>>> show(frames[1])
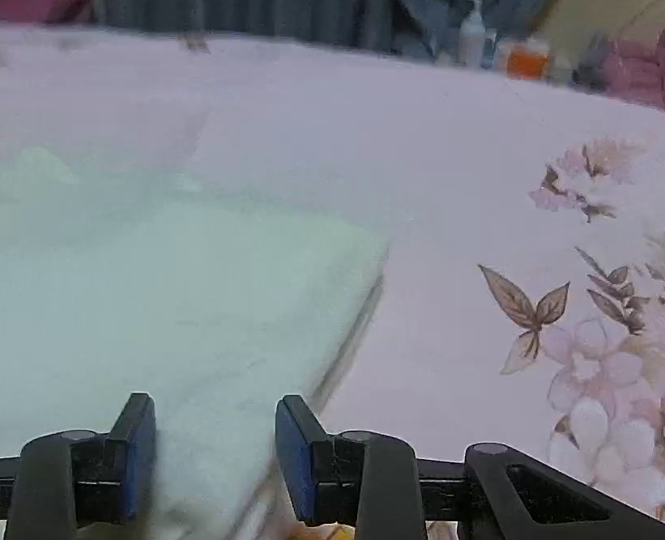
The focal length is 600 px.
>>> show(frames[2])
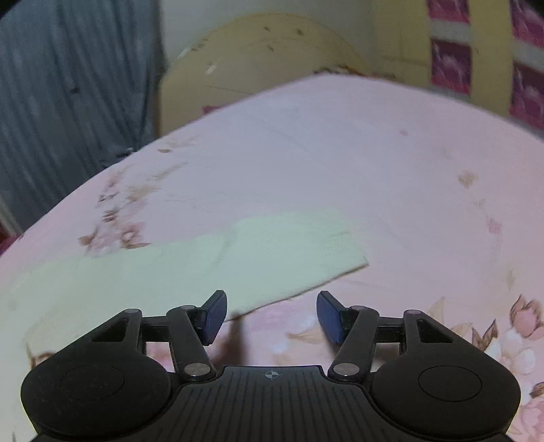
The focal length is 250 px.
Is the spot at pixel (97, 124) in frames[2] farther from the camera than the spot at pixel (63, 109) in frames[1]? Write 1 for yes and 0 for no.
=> 1
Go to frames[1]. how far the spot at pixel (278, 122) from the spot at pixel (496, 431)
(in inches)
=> approximately 9.2 in
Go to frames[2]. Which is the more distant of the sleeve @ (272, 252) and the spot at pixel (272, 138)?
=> the spot at pixel (272, 138)
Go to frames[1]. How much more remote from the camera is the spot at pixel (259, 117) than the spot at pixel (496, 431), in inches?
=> approximately 5.7 in
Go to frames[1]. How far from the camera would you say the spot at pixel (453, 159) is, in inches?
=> approximately 14.2 in
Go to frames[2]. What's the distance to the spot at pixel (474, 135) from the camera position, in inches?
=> approximately 10.1 in
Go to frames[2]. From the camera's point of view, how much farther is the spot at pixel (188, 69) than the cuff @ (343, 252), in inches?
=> approximately 41.2 in
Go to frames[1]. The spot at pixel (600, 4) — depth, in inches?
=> approximately 50.5 in
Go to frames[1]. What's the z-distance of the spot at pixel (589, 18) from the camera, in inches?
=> approximately 51.6 in
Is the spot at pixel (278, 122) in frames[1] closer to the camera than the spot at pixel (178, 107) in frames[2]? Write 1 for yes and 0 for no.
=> 1
